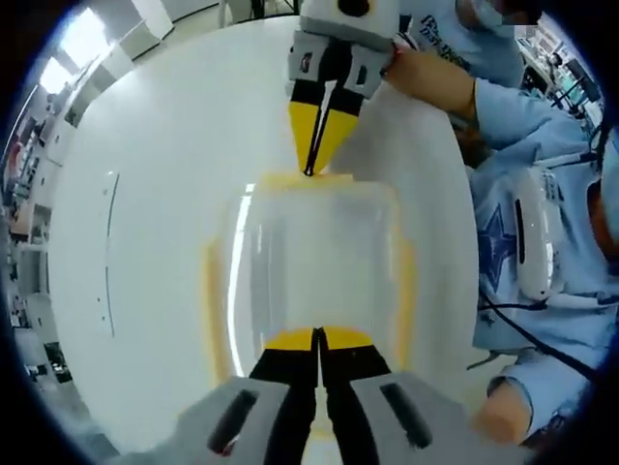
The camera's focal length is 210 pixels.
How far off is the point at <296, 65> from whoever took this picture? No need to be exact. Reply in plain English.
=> That's 116 mm.
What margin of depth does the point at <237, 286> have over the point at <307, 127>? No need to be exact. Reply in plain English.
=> 80 mm, approximately.
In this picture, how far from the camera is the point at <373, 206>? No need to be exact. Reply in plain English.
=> Estimated at 213 mm.
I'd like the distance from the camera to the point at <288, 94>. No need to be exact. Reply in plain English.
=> Close to 124 mm.
